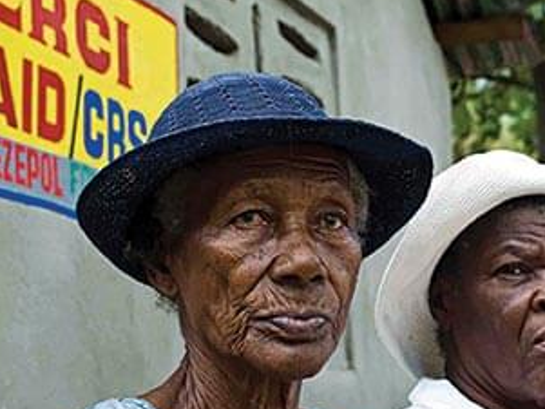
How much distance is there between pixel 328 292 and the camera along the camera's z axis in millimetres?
1824

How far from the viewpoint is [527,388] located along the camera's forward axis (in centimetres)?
244

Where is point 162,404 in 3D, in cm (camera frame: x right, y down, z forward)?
(-15, 27, 185)

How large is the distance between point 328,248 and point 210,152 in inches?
8.2

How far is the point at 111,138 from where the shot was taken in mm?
3371

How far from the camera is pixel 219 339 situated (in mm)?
1813

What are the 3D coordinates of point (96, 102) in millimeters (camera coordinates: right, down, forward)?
(-427, -249, 3313)

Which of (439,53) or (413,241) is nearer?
(413,241)

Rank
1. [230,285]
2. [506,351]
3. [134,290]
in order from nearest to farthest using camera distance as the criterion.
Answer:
[230,285] < [506,351] < [134,290]

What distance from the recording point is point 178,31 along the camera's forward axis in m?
3.82

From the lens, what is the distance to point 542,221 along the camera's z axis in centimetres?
251

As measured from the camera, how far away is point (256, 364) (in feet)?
5.88

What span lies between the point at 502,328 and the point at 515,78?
8.85 meters

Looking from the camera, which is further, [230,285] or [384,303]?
[384,303]

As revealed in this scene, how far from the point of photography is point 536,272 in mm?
2476

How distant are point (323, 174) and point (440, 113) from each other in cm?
552

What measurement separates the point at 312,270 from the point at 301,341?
9 centimetres

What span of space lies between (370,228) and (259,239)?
36 centimetres

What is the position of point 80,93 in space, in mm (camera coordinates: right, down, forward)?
(-456, -265, 3239)

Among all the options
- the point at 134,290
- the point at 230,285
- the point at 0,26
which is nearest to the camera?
the point at 230,285

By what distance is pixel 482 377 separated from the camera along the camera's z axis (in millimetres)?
2508

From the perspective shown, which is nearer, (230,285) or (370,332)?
(230,285)

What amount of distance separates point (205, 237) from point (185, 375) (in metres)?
0.21
